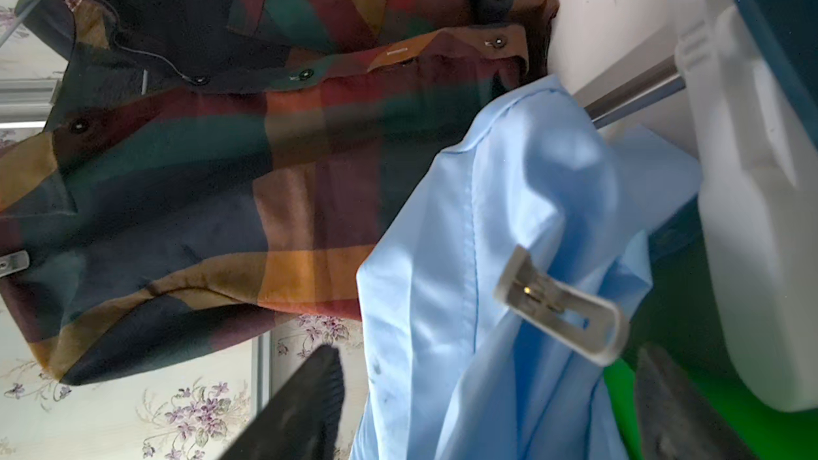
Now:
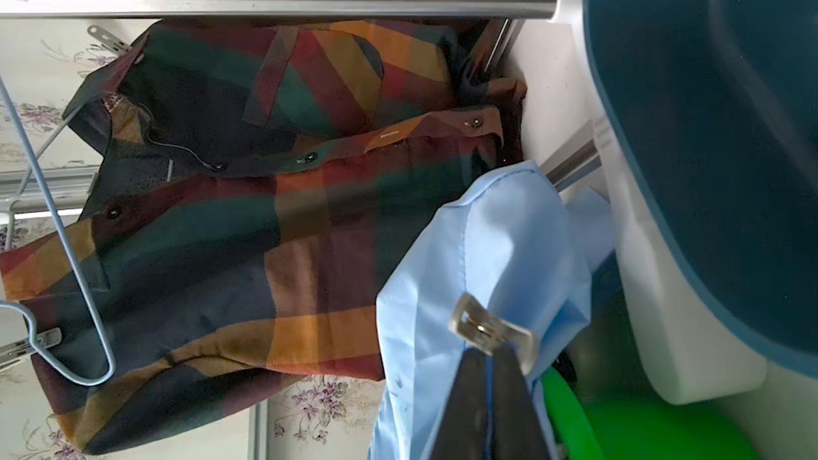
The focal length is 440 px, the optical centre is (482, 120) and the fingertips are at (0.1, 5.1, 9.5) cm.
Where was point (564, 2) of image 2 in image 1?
out of view
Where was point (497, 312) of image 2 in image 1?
[545, 271]
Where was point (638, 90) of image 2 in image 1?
out of view
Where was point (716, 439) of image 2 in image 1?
out of view
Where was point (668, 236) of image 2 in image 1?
out of view
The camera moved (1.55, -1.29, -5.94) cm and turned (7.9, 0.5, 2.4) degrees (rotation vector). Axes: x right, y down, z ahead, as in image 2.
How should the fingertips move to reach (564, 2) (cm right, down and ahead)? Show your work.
Same point in image 1: out of view, so can't triangulate
Depth by eye ≈ 24.5 cm
Right of the camera ≈ 4.5 cm
Down from the camera ≈ -6.1 cm
From the fingertips = (right, down, depth) − fingertips = (4.5, -6.1, 24.5) − (0.1, 5.1, 9.5) = (4.4, -11.2, 15.0) cm
Would closing now pinch that exact spot? no
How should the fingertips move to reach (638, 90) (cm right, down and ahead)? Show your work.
Same point in image 1: out of view, so can't triangulate
Depth by eye ≈ 18.2 cm
Right of the camera = (x − centre x) × depth / focal length = (638 − 482) × 18.2 / 440 = 6.5 cm
Down from the camera = (y − centre y) × depth / focal length = (90 − 120) × 18.2 / 440 = -1.2 cm
From the fingertips = (right, down, depth) − fingertips = (6.5, -1.2, 18.2) − (0.1, 5.1, 9.5) = (6.4, -6.3, 8.7) cm
Would closing now pinch that exact spot? no
